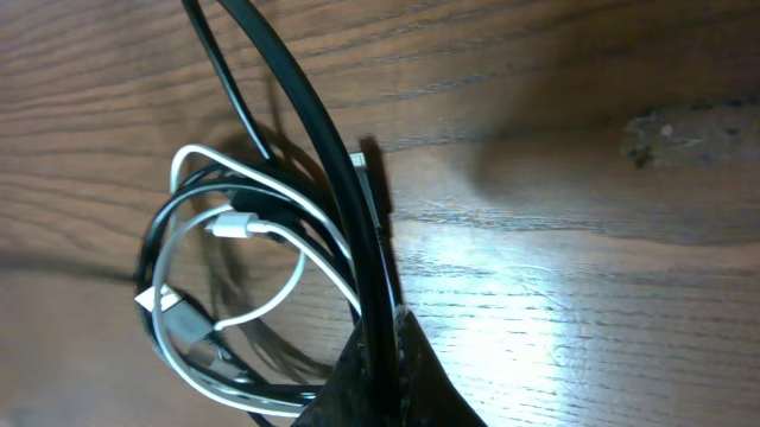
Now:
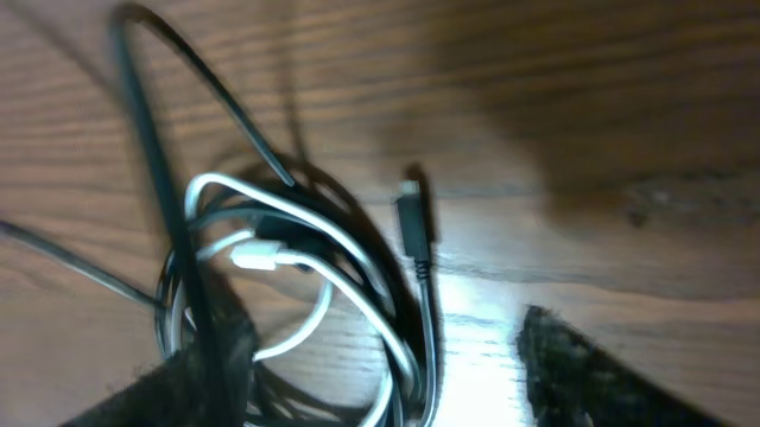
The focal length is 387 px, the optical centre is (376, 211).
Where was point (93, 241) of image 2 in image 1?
[118, 202]
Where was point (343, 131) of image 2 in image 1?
[334, 79]
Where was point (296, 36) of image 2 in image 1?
out of view
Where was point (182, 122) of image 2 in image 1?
[185, 81]
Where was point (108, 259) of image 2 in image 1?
[133, 219]
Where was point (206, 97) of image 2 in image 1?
[202, 55]
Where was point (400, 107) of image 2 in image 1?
[389, 50]
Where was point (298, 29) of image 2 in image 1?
out of view
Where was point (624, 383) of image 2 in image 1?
on the gripper
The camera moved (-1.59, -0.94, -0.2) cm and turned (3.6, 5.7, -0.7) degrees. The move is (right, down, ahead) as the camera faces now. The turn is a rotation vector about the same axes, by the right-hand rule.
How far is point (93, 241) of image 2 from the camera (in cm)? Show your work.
In image 1: (118, 202)
Lens distortion: small
With the camera's turn undone = (118, 202) rotated by (-3.6, -5.7, 0.7) degrees = (58, 223)
Shift in x = 58 − 93 = -35 px
Pixels from centre = 58 − 376 = -318 px
Depth = (focal length × move right − pixels from centre × move ahead) / shift = (387 × (-1.59) − (-318) × (-0.2)) / (-35) = (-615.33 − 63.6) / (-35) = -678.93 / (-35) = 19.4 cm
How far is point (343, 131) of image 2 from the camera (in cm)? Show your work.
In image 1: (334, 79)
Lens distortion: small
With the camera's turn undone = (334, 79) rotated by (-3.6, -5.7, 0.7) degrees = (297, 103)
Shift in x = 297 − 343 = -46 px
Pixels from centre = 297 − 376 = -79 px
Depth = (focal length × move right − pixels from centre × move ahead) / shift = (387 × (-1.59) − (-79) × (-0.2)) / (-46) = (-615.33 − 15.8) / (-46) = -631.13 / (-46) = 13.7 cm
